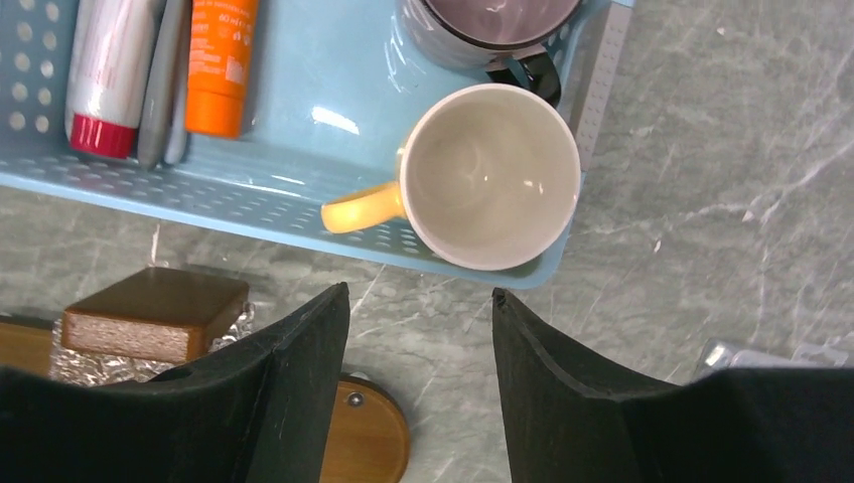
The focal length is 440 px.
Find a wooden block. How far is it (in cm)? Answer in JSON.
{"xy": [155, 317], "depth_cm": 19.6}
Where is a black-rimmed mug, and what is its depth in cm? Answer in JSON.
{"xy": [508, 25], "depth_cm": 27.0}
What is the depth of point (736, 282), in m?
0.34
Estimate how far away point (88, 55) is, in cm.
22.8
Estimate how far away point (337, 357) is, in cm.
12.9
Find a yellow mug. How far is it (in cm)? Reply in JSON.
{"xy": [484, 188], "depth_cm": 27.4}
